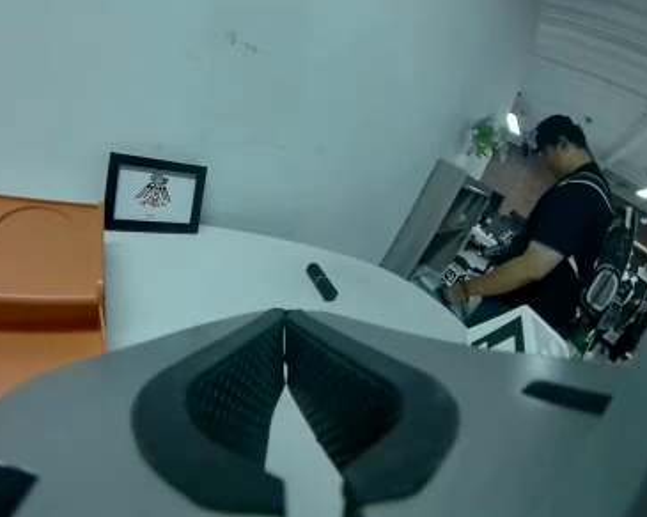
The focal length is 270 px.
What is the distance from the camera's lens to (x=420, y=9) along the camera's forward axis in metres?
0.475

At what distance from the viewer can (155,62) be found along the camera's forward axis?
243 millimetres

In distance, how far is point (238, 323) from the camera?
0.098 meters

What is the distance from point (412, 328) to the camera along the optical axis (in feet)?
1.661

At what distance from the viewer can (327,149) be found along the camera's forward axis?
22.52 inches

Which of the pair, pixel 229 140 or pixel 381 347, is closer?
pixel 381 347

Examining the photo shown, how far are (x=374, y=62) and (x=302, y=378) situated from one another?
628 millimetres

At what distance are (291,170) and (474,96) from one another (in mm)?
962

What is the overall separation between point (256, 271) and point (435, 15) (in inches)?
31.11

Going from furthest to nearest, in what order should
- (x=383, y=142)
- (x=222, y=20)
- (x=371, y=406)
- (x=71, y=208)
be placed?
1. (x=383, y=142)
2. (x=222, y=20)
3. (x=71, y=208)
4. (x=371, y=406)

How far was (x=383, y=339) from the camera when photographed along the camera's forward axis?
0.095 m

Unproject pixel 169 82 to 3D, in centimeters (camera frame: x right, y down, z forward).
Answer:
(-21.1, -23.6, 27.3)

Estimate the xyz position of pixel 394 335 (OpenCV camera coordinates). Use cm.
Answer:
(2.5, 2.7, 9.8)

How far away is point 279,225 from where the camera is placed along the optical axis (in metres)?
0.632

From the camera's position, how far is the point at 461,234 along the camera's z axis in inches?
64.37

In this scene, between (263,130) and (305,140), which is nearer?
(263,130)

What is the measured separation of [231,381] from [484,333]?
22.1cm
